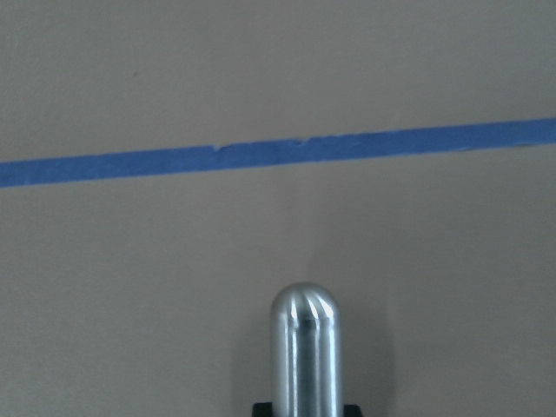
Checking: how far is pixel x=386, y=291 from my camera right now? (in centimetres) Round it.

Approx. 16 cm

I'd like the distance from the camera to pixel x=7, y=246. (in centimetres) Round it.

Approx. 16 cm

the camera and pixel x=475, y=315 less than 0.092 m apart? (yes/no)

No

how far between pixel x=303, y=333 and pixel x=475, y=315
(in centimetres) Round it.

Approx. 7 cm

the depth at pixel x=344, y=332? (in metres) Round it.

Approx. 0.16 m

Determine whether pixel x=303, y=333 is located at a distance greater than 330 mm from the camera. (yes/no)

No

